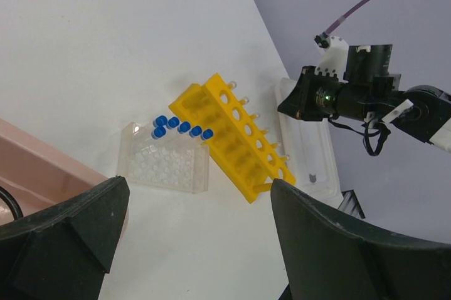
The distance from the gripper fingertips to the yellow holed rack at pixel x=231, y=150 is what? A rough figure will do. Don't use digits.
Fourteen inches
